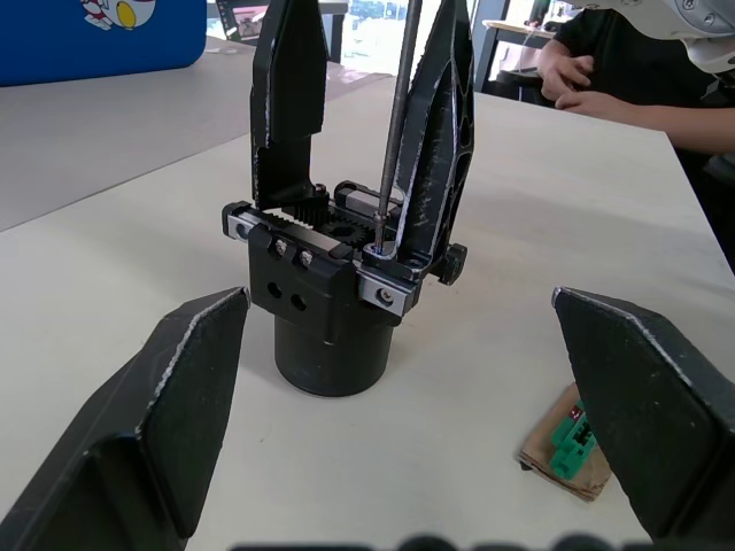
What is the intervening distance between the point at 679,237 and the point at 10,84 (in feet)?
1.992

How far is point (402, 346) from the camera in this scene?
0.201 meters

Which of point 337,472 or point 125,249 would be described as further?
point 125,249

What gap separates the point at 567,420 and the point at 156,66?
594 mm

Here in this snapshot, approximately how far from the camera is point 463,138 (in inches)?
4.76

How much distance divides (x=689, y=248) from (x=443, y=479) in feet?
0.847

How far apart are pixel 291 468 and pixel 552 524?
0.086 metres

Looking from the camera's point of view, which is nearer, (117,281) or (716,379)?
(716,379)

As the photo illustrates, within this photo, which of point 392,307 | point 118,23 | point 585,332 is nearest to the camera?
point 585,332

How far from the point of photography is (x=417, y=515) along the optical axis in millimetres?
140

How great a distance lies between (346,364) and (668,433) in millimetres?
113

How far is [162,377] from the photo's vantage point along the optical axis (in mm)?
64

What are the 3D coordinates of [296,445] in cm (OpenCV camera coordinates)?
(-2.5, 6.0, 15.7)

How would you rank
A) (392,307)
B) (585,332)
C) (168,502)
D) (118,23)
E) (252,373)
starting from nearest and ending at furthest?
(168,502), (585,332), (392,307), (252,373), (118,23)

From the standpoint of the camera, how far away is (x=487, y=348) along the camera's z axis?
205 millimetres

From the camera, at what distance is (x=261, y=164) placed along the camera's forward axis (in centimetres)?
15.2

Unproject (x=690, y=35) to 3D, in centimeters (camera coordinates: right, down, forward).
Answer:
(15.2, -11.3, 21.1)

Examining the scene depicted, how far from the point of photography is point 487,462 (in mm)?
157

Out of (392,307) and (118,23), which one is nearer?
(392,307)

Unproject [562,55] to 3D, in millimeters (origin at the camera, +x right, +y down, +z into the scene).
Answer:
(385, -435, 893)

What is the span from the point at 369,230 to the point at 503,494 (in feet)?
0.331

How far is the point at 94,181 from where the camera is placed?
1.012 ft

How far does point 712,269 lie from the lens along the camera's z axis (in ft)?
0.917
